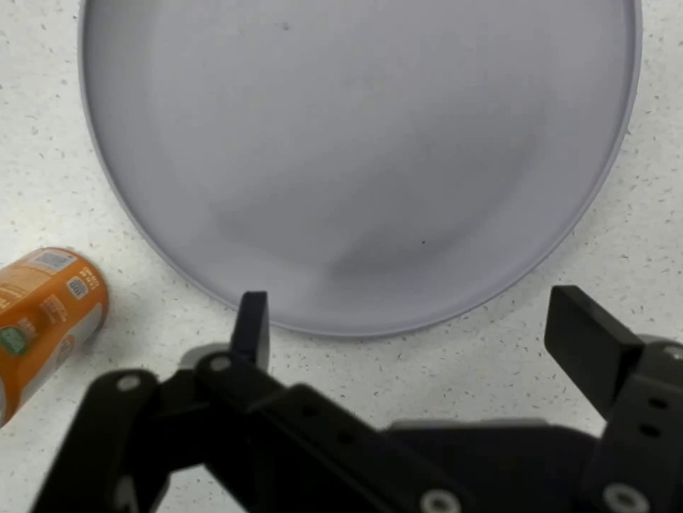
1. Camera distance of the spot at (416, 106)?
Around 26.2 cm.
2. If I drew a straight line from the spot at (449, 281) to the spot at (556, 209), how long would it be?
Around 6.5 cm.
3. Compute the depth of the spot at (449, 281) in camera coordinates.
Around 28.6 cm.
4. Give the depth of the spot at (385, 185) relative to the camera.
Around 27.2 cm.
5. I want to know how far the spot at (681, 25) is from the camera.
Around 25.7 cm.
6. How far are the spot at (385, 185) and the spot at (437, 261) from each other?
Around 5.0 cm.
